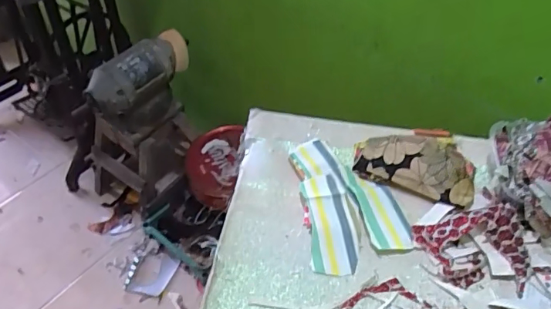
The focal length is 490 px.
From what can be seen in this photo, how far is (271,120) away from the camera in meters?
0.710

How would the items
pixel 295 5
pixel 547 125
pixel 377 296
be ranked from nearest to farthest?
1. pixel 377 296
2. pixel 547 125
3. pixel 295 5

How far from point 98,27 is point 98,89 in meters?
0.330

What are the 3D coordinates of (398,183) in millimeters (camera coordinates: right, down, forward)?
(159, 37, 625)

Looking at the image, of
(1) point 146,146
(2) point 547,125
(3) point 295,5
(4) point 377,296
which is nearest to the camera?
(4) point 377,296

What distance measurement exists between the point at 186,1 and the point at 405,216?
89.2 cm

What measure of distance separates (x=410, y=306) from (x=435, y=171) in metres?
0.178

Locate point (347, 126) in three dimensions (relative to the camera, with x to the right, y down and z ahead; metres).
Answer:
(0.103, -0.039, 0.689)

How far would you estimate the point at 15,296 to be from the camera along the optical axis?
1321 millimetres

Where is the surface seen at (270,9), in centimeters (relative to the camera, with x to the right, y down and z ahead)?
(-1.3, -36.9, 123.4)

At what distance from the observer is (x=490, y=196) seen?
0.623 meters

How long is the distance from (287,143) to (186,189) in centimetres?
82.6

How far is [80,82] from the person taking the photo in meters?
1.405

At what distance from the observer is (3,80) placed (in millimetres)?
1742

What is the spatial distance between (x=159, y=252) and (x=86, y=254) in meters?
0.219

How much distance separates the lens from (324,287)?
534 millimetres

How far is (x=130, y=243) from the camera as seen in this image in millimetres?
1435

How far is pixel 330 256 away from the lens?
556 mm

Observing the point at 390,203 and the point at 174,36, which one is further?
the point at 174,36

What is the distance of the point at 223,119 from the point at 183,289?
1.999 feet

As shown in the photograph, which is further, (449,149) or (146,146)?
(146,146)

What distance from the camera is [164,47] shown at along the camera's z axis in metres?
1.246
